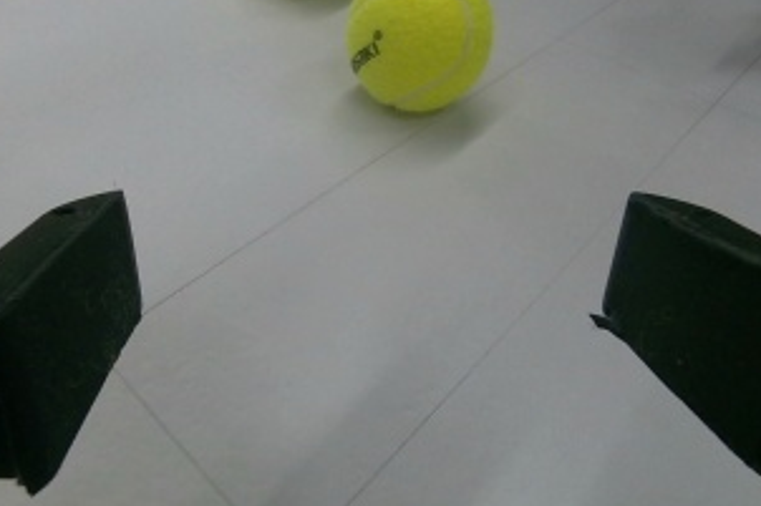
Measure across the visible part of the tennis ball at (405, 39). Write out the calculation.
True span ≈ 6.2 cm
Endpoints: (346, 39), (490, 39)
Span in the image = 490 - 346 = 144 px
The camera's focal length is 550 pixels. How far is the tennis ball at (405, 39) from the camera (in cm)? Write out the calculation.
Depth = focal length × true span / span in the image = 550 × 6.2 / 144 = 23.7 cm
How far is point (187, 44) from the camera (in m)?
0.30
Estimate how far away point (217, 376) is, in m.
0.17
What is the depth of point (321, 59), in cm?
29.9
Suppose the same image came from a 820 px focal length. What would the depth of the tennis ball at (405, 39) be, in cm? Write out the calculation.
Depth = focal length × true span / span in the image = 820 × 6.2 / 144 = 35.3 cm
